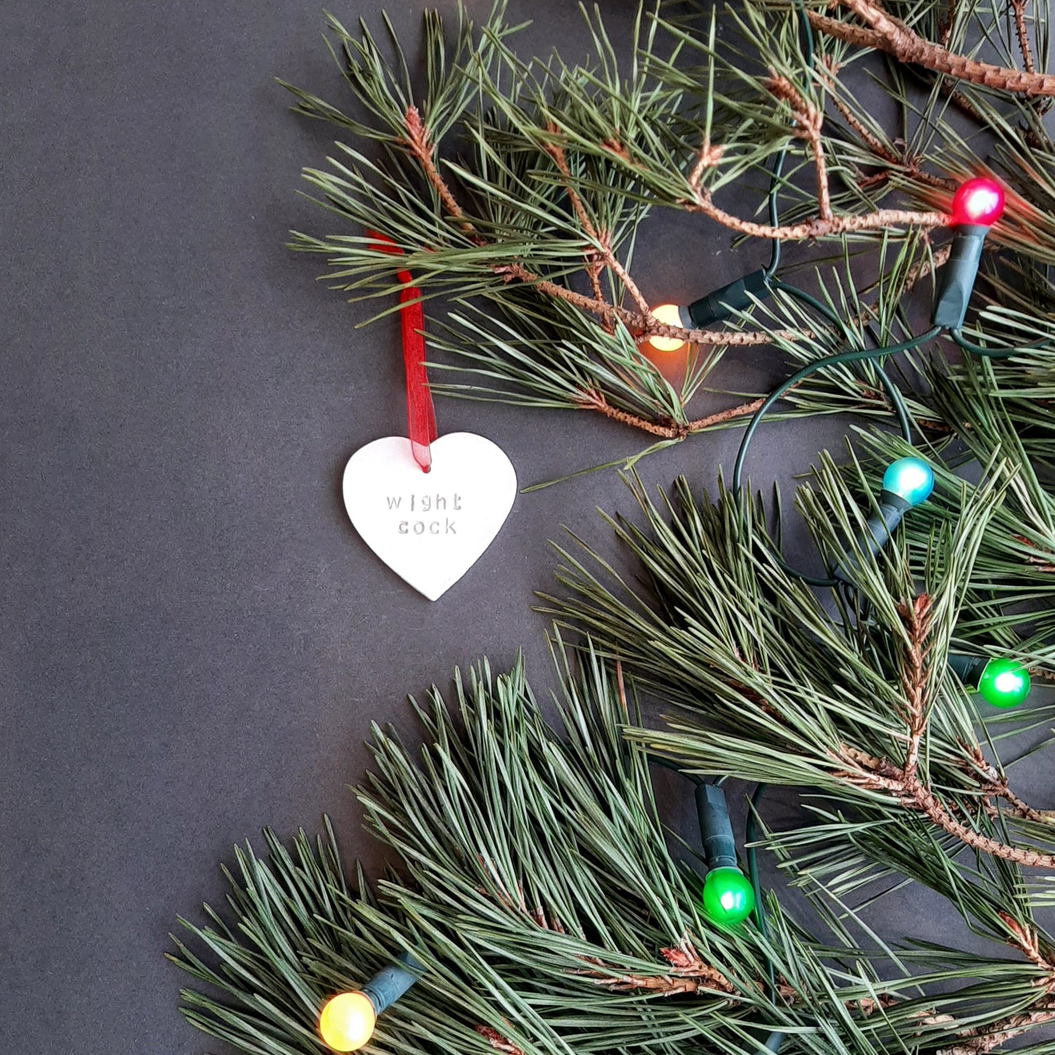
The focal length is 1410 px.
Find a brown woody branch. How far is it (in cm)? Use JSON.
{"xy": [550, 287], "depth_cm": 48.3}
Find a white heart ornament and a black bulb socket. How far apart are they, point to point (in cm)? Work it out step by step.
White heart ornament: pixel (428, 504), depth ≈ 52.5 cm
Black bulb socket: pixel (959, 275), depth ≈ 44.6 cm
Offset in the image plane ≈ 18.7 cm
Depth offset = 52.5 − 44.6 = 7.9 cm
Distance = √(offset in the image plane² + depth offset²) = √(18.7² + 7.9²) = 20.3 cm
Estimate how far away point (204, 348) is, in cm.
53.2
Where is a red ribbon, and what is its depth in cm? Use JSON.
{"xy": [412, 362], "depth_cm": 52.2}
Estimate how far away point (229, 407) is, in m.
0.531
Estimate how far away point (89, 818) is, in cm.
51.5
